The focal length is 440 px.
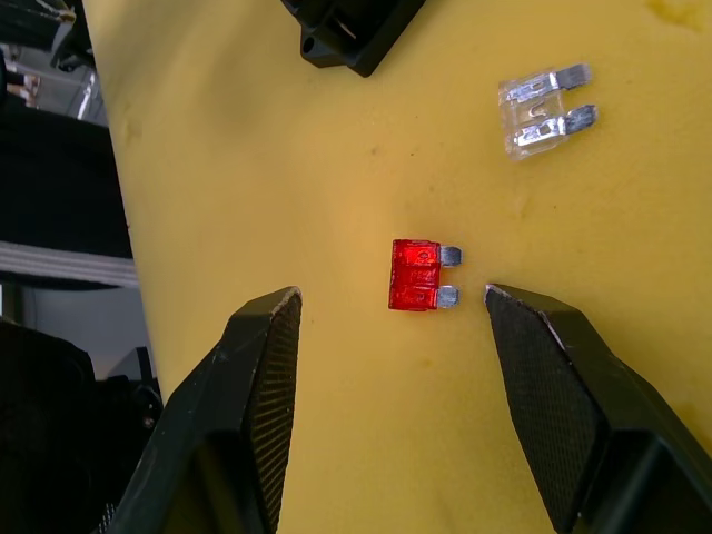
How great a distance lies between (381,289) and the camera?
12.4 cm

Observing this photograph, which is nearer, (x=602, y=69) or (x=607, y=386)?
(x=607, y=386)

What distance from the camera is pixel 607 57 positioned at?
9.1 cm

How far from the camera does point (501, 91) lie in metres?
0.105

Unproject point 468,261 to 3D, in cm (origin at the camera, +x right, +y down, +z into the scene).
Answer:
(2.8, -0.1, 10.7)

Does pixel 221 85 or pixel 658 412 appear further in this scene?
pixel 221 85

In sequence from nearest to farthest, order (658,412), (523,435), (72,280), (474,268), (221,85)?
(658,412), (523,435), (474,268), (221,85), (72,280)

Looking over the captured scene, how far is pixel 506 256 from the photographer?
10.1 cm

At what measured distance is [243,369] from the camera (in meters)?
0.067

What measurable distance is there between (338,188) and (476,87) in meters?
0.051

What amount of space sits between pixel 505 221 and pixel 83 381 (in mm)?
280

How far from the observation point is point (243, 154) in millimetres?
180

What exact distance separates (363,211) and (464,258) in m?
0.037

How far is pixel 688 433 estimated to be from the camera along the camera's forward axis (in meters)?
0.059

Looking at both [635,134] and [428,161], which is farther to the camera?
[428,161]

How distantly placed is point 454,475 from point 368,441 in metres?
0.028

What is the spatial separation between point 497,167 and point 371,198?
4.0 cm

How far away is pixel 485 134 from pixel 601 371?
0.065 meters

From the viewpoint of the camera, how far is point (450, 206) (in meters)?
0.113

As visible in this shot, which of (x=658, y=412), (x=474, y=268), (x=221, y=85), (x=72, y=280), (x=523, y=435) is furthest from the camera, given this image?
(x=72, y=280)

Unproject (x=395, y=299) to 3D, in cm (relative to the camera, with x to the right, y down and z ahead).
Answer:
(1.1, 0.9, 11.4)

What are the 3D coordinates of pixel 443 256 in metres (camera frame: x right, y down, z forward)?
(0.022, -0.002, 0.109)

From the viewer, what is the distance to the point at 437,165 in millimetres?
117
